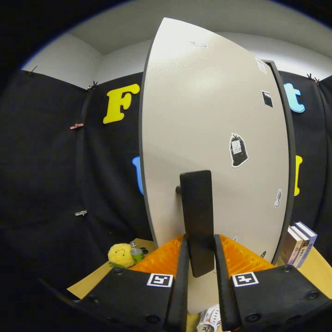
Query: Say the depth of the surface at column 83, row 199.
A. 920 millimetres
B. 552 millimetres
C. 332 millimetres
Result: A.
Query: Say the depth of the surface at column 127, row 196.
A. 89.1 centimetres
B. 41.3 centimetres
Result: A.
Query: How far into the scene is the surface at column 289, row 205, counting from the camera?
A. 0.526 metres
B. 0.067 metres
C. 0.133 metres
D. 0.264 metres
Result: D.
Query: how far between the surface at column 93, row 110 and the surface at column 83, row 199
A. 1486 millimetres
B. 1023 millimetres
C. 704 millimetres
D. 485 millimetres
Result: C.
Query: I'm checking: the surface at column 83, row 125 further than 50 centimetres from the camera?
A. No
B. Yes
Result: B.
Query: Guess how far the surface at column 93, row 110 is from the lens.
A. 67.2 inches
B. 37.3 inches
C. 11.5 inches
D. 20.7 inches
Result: B.
